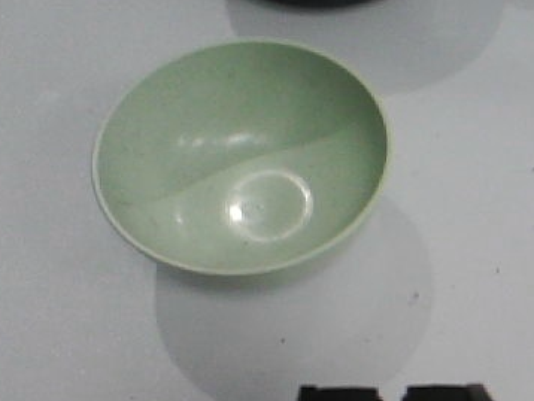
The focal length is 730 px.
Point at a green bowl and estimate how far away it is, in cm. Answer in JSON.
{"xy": [239, 163], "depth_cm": 39.9}
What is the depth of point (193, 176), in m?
0.393
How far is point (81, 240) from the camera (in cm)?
37.1
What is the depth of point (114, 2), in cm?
45.3
